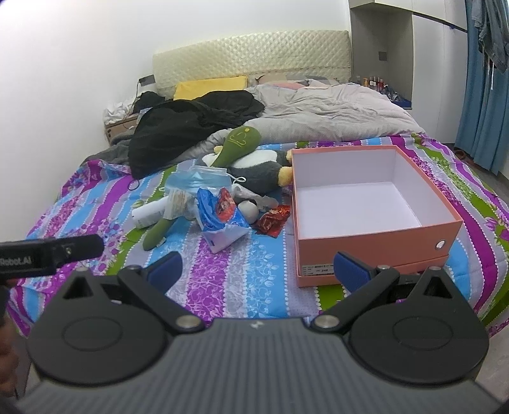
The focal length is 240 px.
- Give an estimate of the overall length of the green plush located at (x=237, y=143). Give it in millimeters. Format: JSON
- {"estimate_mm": 139}
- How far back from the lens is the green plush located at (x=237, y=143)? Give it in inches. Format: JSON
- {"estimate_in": 25.3}
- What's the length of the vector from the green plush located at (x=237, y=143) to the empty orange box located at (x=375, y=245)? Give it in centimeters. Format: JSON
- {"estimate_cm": 45.2}
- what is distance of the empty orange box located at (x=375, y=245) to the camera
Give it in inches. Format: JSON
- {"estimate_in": 13.3}
